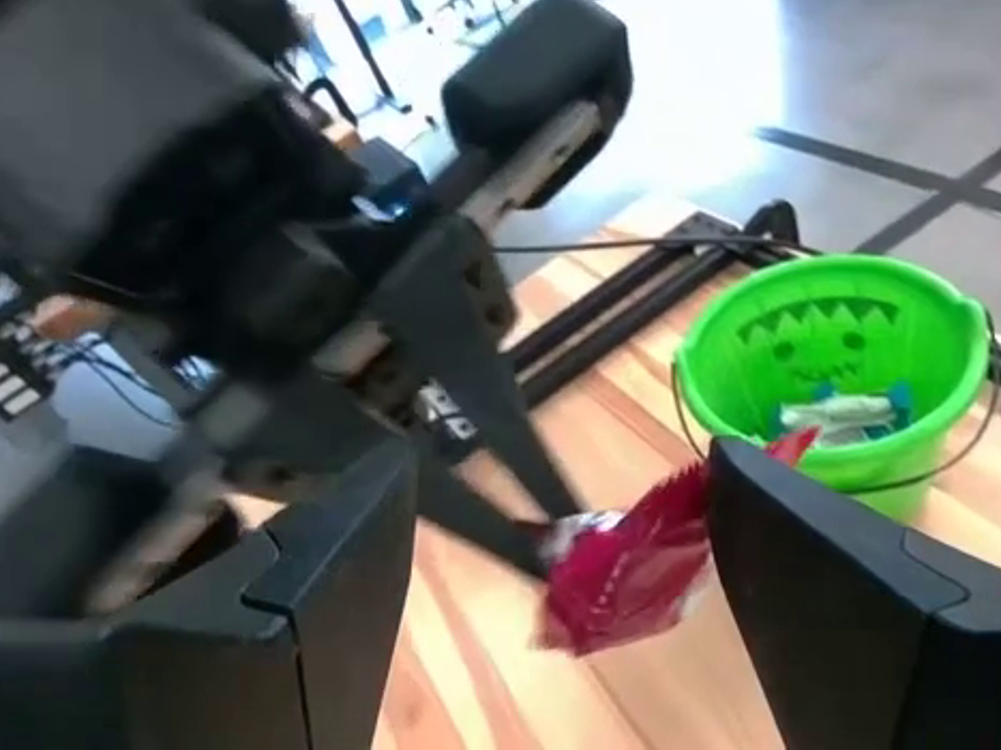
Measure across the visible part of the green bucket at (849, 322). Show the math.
Physical size ≈ 16.9 cm
Edges: (712, 302), (959, 417)
Size in pixels = √((959 − 712)² + (417 − 302)²) = 272 px
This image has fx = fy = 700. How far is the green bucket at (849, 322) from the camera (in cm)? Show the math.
Depth = focal length × physical size / size in pixels = 700 × 16.9 / 272 = 43.5 cm
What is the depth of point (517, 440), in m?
0.152
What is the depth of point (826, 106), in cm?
237.5
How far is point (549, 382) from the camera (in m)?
0.666
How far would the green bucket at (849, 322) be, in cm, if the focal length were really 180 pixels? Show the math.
Depth = focal length × physical size / size in pixels = 180 × 16.9 / 272 = 11.2 cm
